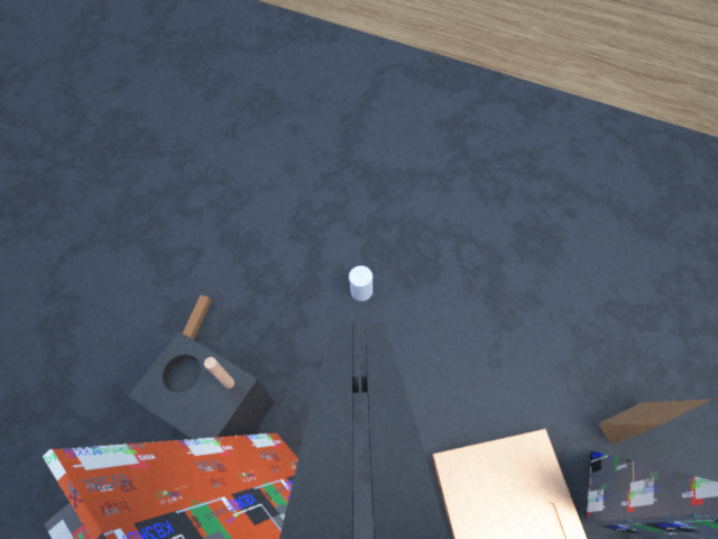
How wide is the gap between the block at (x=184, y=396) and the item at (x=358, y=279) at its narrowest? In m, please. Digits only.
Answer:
0.112
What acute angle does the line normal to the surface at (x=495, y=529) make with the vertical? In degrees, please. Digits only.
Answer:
0
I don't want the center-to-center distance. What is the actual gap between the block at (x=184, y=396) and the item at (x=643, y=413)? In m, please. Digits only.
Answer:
0.256
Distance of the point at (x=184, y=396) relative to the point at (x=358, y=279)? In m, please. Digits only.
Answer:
0.164
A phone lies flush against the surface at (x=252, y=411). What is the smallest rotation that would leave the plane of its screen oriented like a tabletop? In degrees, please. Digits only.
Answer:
90
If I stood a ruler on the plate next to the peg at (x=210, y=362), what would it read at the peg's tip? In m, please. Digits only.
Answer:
0.045
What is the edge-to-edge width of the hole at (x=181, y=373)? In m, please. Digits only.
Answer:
0.027
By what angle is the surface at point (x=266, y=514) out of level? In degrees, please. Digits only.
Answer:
73
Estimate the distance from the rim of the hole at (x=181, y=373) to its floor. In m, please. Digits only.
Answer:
0.010
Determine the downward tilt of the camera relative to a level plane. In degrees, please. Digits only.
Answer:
61
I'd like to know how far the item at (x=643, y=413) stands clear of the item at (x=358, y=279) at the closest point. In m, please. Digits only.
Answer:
0.209
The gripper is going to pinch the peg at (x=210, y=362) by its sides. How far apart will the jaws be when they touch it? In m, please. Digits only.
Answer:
0.007
